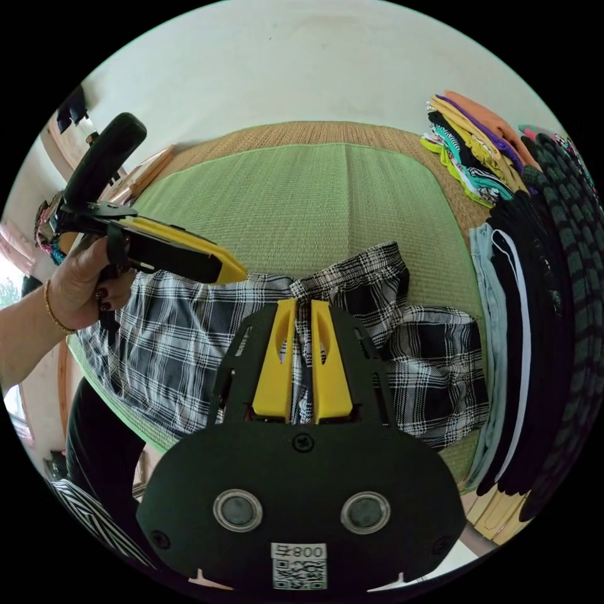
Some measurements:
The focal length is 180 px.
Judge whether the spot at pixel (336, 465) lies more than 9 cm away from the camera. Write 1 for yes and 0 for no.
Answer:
0
